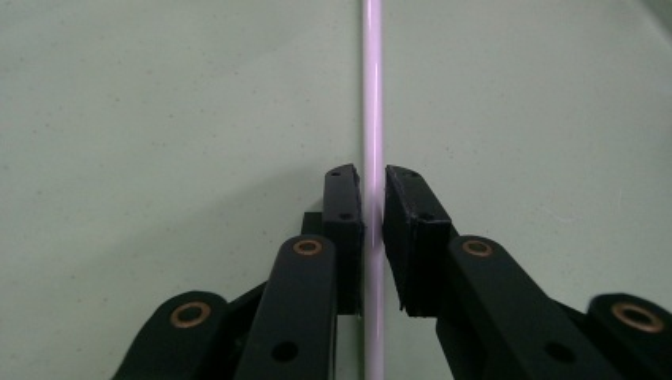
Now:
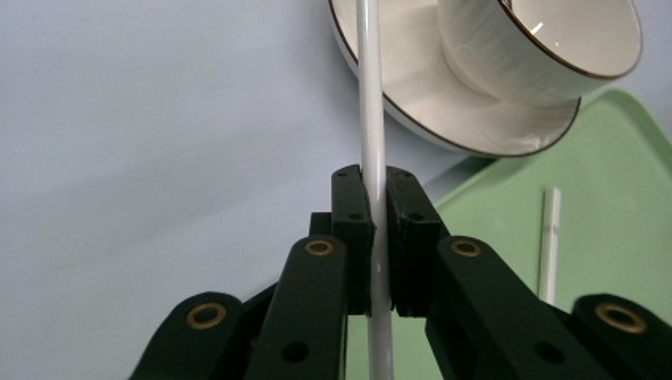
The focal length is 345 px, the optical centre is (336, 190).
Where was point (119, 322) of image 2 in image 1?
out of view
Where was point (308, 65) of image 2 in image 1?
out of view
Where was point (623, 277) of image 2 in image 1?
[513, 34]
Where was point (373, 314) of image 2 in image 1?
on the gripper
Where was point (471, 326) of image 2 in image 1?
on the gripper
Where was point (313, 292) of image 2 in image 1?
on the gripper
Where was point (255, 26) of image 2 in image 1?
out of view
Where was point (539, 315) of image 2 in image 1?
on the gripper
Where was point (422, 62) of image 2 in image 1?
out of view
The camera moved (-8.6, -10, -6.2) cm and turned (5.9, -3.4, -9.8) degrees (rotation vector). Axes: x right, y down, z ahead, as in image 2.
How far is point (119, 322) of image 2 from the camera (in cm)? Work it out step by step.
In image 1: out of view, so can't triangulate
Estimated depth ≈ 13.5 cm
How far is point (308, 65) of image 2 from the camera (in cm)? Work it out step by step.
In image 1: out of view, so can't triangulate
Estimated depth ≈ 19.8 cm
